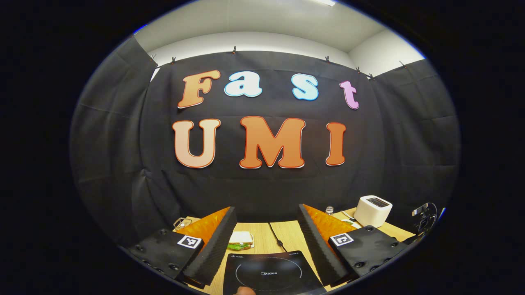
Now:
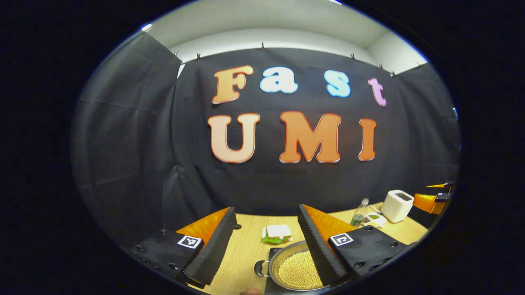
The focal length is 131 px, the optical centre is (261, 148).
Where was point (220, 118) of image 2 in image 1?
[183, 123]
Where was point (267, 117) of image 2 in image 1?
[228, 122]
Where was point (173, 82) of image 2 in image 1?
[145, 86]
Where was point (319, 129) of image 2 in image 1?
[281, 134]
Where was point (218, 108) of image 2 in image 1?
[183, 113]
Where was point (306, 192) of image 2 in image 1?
[269, 198]
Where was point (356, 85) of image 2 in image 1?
[325, 88]
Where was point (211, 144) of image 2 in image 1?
[174, 149]
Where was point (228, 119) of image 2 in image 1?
[190, 124]
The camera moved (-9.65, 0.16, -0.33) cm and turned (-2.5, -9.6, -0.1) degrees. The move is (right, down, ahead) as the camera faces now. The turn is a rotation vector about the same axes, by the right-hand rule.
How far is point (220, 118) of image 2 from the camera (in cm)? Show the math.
In image 1: (183, 123)
Lens distortion: too large to triangulate
Depth by eye ≈ 70.4 cm
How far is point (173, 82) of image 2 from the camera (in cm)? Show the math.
In image 1: (145, 86)
Lens distortion: too large to triangulate
Depth by eye ≈ 65.7 cm
